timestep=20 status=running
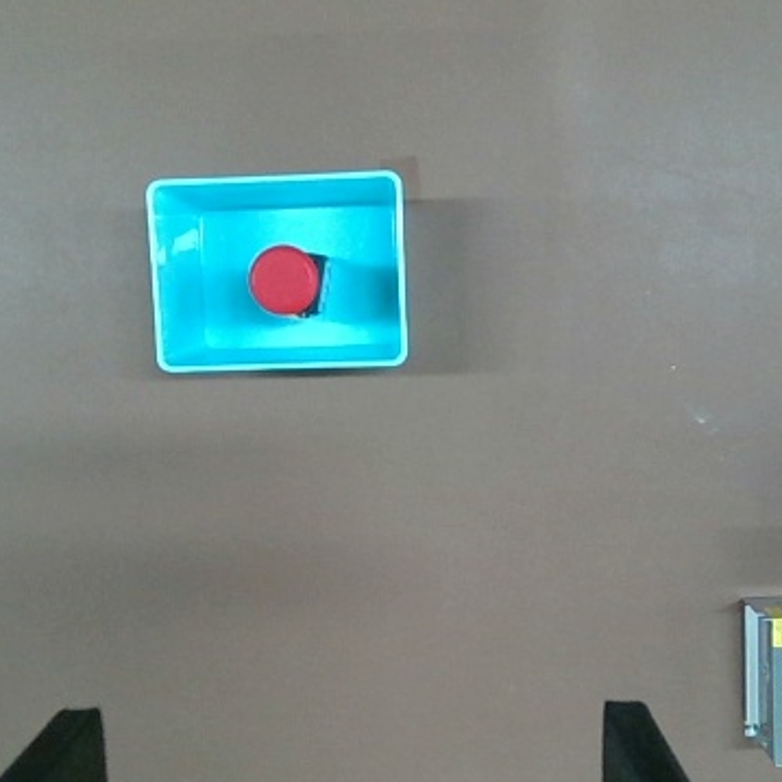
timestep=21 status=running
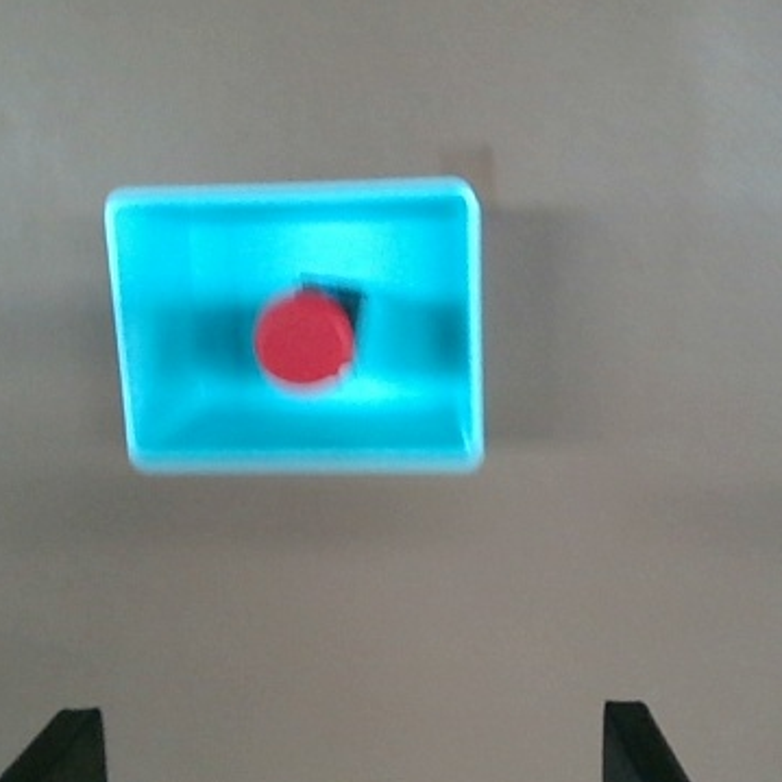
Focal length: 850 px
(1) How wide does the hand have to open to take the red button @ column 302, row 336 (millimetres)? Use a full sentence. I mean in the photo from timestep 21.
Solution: The real-world width of the red button @ column 302, row 336 is close to 40 mm.
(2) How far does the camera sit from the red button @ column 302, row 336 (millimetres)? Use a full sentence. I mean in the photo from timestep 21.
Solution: The estimated depth of the red button @ column 302, row 336 from the camera is 322 mm.
